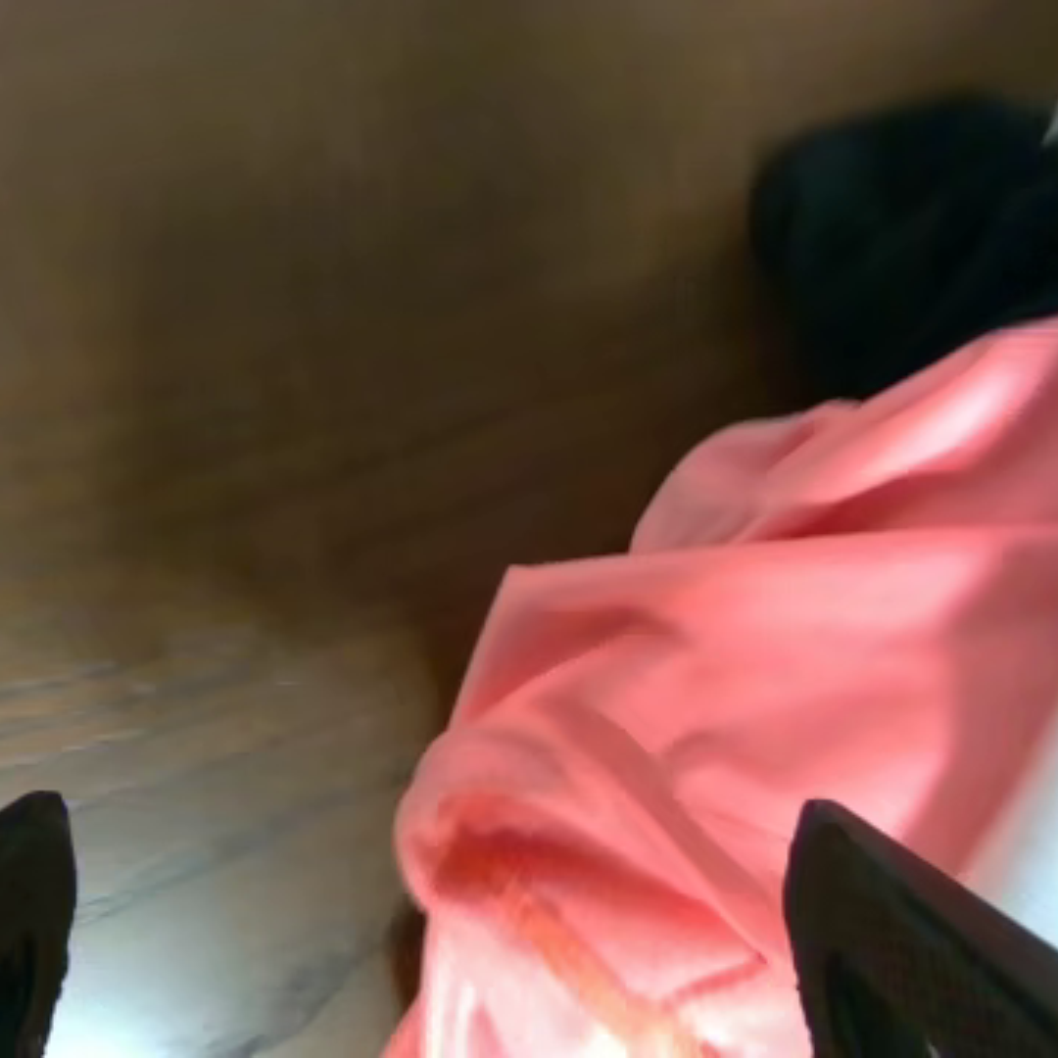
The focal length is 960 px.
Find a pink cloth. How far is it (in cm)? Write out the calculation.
Position in the image: (821, 648)
Endpoints: (511, 573), (999, 800)
Size in pixels = √((999 - 511)² + (800 - 573)²) = 538 px
Real size ≈ 6.3 cm
Depth = focal length · real size / size in pixels = 960 · 6.3 / 538 = 11.2 cm
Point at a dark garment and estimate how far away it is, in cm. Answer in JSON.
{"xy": [924, 204], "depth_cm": 15.5}
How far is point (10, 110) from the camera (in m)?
0.148
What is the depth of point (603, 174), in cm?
16.7
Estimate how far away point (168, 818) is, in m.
0.151
